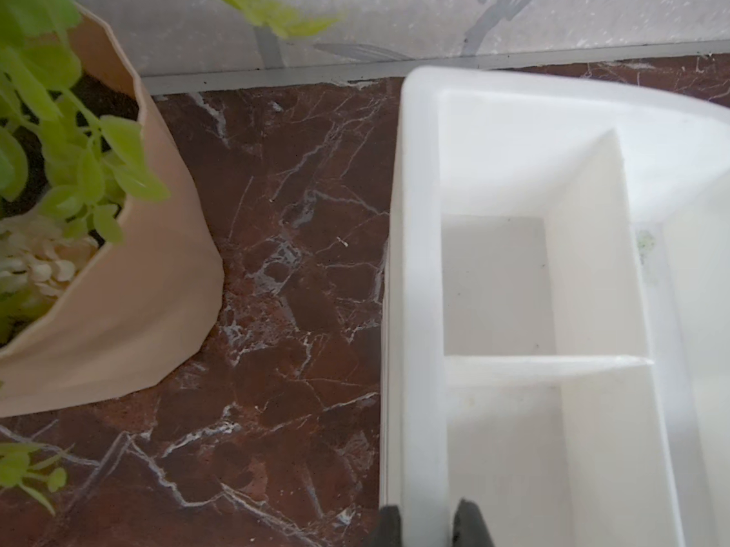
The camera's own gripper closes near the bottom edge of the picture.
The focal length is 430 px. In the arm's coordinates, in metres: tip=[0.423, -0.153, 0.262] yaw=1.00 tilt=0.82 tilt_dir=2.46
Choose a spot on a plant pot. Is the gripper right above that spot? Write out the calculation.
Plant pot: pixel (131, 319)
Going straight down, the gripper lands at: (428, 526)
Offset right in the image ≈ -0.132 m
Offset up in the image ≈ 0.070 m
Image right, in the arm's axes = (cos(yaw), sin(yaw)) = (cos(1.00), sin(1.00)) = (0.540, 0.841)
Image up, in the arm's axes = (-sin(yaw), cos(yaw)) = (-0.841, 0.540)
Move = offset right · image right + offset up · image up = -0.132 · (0.540, 0.841) + 0.070 · (-0.841, 0.540) = (-0.130, -0.073) m
Goal = tip + move = (0.423, -0.153) + (-0.130, -0.073) = (0.293, -0.226) m
Distance to move = √((-0.130)² + (-0.073)²) = 0.149 m
Lined up (within 0.02 m)? 0.149 ≥ 0.02, so no
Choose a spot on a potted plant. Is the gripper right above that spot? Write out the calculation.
Potted plant: pixel (19, 274)
Going straight down, the gripper lands at: (428, 526)
Offset right in the image ≈ -0.152 m
Offset up in the image ≈ 0.075 m
Image right, in the arm's axes = (cos(yaw), sin(yaw)) = (cos(1.00), sin(1.00)) = (0.540, 0.841)
Image up, in the arm's axes = (-sin(yaw), cos(yaw)) = (-0.841, 0.540)
Move = offset right · image right + offset up · image up = -0.152 · (0.540, 0.841) + 0.075 · (-0.841, 0.540) = (-0.145, -0.087) m
Goal = tip + move = (0.423, -0.153) + (-0.145, -0.087) = (0.278, -0.240) m
Distance to move = √((-0.145)² + (-0.087)²) = 0.169 m
Lined up (within 0.02 m)? 0.169 ≥ 0.02, so no
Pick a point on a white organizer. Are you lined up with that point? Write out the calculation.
White organizer: pixel (638, 384)
Going straight down, the gripper lands at: (428, 526)
Offset right in the image ≈ 0.066 m
Offset up in the image ≈ 0.032 m
Image right, in the arm's axes = (cos(yaw), sin(yaw)) = (cos(1.00), sin(1.00)) = (0.540, 0.841)
Image up, in the arm's axes = (-sin(yaw), cos(yaw)) = (-0.841, 0.540)
Move = offset right · image right + offset up · image up = 0.066 · (0.540, 0.841) + 0.032 · (-0.841, 0.540) = (0.009, 0.073) m
Goal = tip + move = (0.423, -0.153) + (0.009, 0.073) = (0.432, -0.080) m
Distance to move = √(0.009² + 0.073²) = 0.074 m
Lined up (within 0.02 m)? 0.074 ≥ 0.02, so no
